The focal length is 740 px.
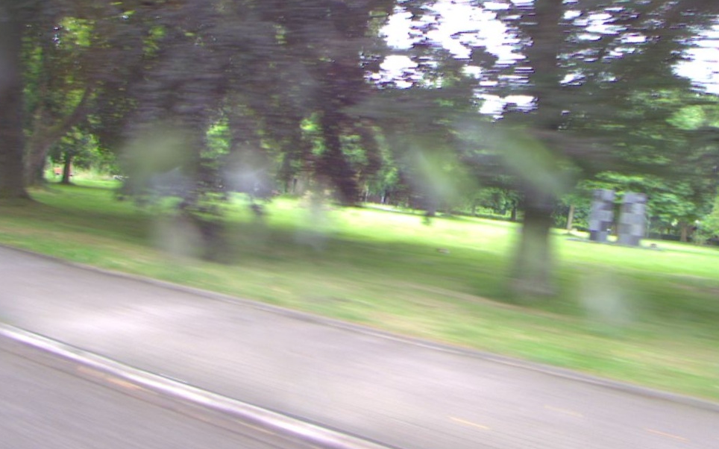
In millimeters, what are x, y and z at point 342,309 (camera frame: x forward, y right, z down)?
(8771, -203, 967)

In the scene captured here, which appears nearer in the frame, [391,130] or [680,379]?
[680,379]

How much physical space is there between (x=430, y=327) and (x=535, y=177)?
399 cm

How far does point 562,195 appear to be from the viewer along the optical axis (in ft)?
37.6

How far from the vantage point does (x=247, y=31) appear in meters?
11.4

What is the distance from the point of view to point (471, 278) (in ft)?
45.9

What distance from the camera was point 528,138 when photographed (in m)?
9.21

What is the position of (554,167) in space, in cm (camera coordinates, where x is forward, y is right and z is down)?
(1014, 267, -75)

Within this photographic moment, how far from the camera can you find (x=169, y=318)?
7.83 meters

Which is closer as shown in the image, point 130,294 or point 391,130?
point 130,294

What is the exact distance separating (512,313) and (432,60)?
4478 mm

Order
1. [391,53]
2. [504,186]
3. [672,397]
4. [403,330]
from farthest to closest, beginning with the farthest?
1. [391,53]
2. [504,186]
3. [403,330]
4. [672,397]

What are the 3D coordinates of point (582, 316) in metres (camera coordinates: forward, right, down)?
(10.48, 3.14, 1.25)

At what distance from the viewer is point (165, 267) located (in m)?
10.6

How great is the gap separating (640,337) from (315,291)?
418 cm

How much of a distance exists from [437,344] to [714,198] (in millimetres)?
12568

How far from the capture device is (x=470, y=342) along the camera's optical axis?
25.4 feet

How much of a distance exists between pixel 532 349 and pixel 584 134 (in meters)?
3.92

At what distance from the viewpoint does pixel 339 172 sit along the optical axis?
18.3 meters

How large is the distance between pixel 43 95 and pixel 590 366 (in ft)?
87.4

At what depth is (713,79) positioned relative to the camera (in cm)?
1084

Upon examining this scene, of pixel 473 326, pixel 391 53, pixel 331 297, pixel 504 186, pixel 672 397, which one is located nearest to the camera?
pixel 672 397

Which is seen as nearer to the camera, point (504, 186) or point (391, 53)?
point (504, 186)
